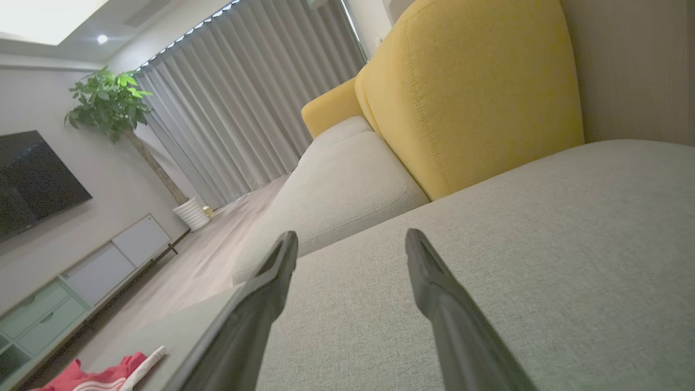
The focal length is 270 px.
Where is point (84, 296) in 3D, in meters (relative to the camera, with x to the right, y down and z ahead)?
(-1.898, 0.569, 1.856)

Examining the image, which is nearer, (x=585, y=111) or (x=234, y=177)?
(x=585, y=111)

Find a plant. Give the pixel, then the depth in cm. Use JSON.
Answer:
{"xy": [108, 102], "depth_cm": 266.6}

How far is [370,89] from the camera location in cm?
103.6

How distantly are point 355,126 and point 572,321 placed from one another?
1.98m

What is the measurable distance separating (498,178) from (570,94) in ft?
0.75

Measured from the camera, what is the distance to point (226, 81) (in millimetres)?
3431

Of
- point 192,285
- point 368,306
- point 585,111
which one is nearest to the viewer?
point 368,306

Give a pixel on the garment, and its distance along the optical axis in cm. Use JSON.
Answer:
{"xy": [112, 375], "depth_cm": 38.1}

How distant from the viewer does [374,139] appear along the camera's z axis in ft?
4.17

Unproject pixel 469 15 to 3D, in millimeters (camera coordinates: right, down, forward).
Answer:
(198, -328, 423)

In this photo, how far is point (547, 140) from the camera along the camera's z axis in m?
0.50

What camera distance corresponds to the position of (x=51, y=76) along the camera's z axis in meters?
2.54

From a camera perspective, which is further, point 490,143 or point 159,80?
point 159,80

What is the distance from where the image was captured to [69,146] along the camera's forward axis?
97.32 inches

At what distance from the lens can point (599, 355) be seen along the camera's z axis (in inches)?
6.47

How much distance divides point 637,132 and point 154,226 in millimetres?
3234

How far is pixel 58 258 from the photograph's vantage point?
2.06m

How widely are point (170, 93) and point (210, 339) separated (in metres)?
4.47
